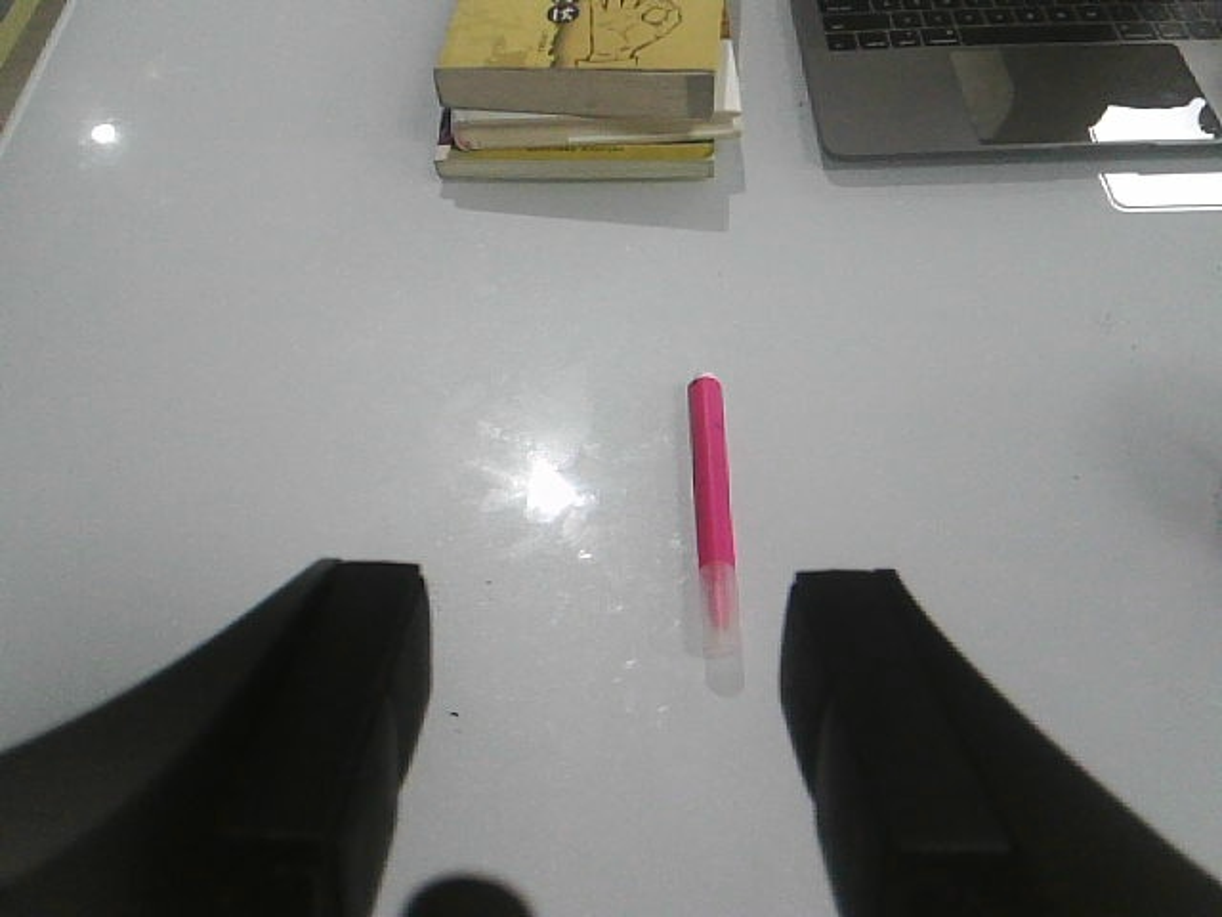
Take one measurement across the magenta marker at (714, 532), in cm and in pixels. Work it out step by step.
True size ≈ 12.4 cm
Edge pixels: (703, 375), (723, 653)
Apparent size = sqrt((723 - 703)^2 + (653 - 375)^2) = 279 px
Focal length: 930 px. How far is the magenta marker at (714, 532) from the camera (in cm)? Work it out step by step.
Depth = focal length * true size / apparent size = 930 * 12.4 / 279 = 41.3 cm
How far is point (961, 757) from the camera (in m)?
0.08
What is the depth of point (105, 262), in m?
0.49
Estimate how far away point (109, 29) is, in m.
0.61
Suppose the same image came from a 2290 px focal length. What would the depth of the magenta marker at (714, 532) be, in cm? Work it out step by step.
Depth = focal length * true size / apparent size = 2290 * 12.4 / 279 = 101.8 cm
